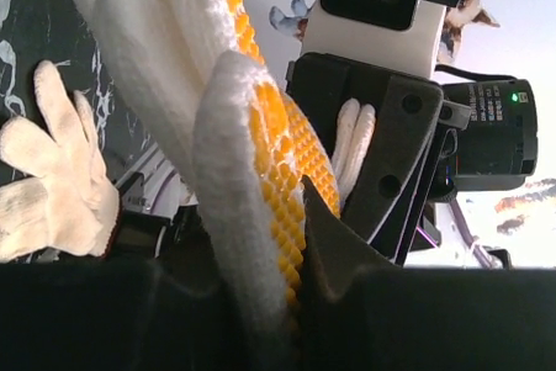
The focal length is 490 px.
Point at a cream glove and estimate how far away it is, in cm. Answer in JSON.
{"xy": [62, 208], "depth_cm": 37.8}
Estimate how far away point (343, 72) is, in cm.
19.3
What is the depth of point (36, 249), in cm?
35.3
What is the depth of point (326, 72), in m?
0.194
